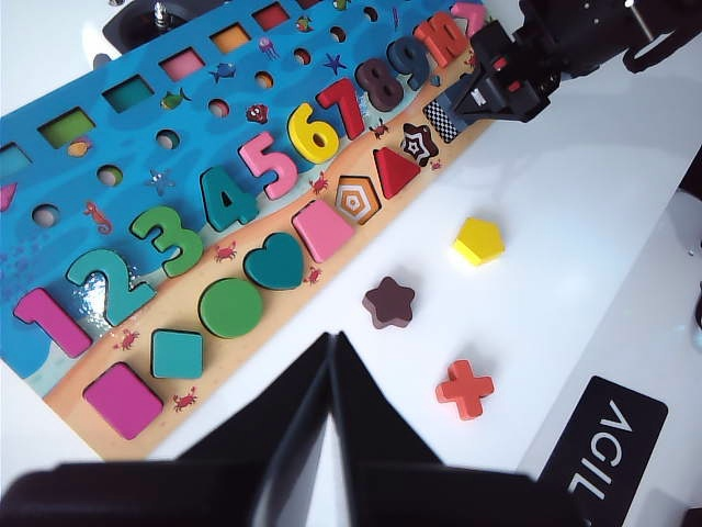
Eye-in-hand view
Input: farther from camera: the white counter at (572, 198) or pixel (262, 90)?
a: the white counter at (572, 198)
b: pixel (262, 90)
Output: a
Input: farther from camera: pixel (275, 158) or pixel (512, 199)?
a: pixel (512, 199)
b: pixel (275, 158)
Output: a
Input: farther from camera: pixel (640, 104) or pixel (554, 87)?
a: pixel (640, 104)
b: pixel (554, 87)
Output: a
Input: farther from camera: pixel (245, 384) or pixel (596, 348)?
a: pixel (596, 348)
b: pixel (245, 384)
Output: a
